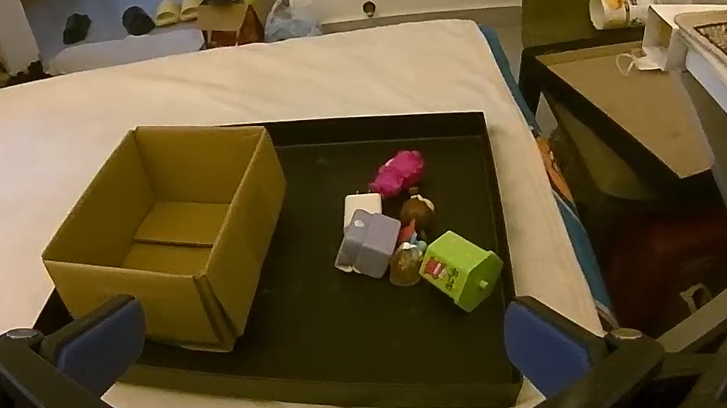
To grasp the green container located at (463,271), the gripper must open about 6.4 cm.
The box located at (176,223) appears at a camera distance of 57.5 cm.
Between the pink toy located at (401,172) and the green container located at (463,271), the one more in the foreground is the green container.
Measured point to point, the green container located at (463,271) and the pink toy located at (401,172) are 15.9 cm apart.
